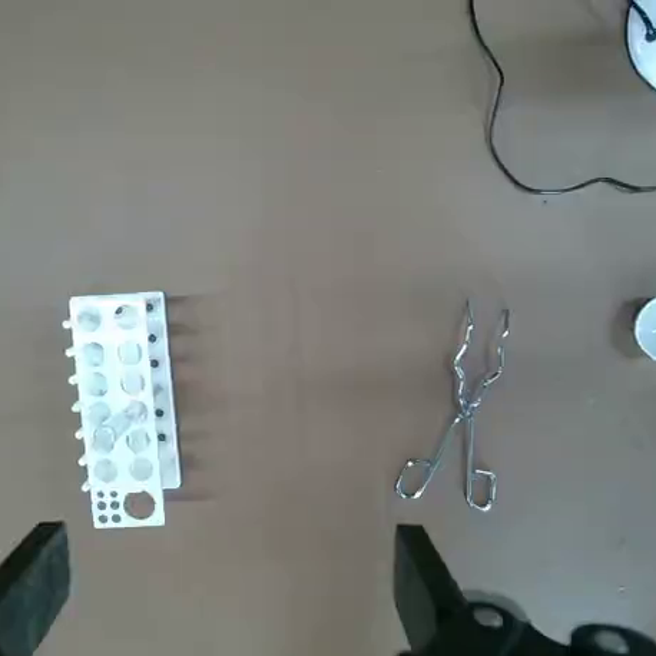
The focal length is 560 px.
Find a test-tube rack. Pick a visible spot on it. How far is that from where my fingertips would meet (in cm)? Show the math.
Where the fingertips would meet: pixel (235, 532), depth ≈ 15.6 cm
Test-tube rack: pixel (125, 407), depth ≈ 52.0 cm
Forward = object depth - fingertip depth = 52.0 - 15.6 = 36.4 cm
Right of the fingertips ≈ -12.2 cm
Down from the fingertips ≈ 0.2 cm
Straight-line distance = sqrt(forward^2 + right^2 + down^2) = sqrt(36.4^2 + (-12.2)^2 + 0.2^2) = 38.4 cm
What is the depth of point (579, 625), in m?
0.65
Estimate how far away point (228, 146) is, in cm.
57.1
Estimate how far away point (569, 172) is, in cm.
56.9
